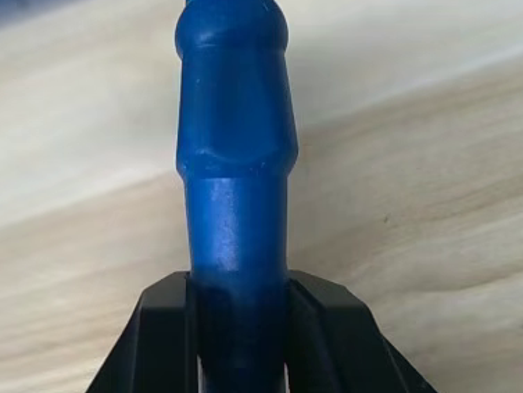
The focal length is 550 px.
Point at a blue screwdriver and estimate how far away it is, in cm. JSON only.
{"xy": [232, 247], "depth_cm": 9.1}
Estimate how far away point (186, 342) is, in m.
0.073
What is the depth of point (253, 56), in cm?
9.1
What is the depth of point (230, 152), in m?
0.088
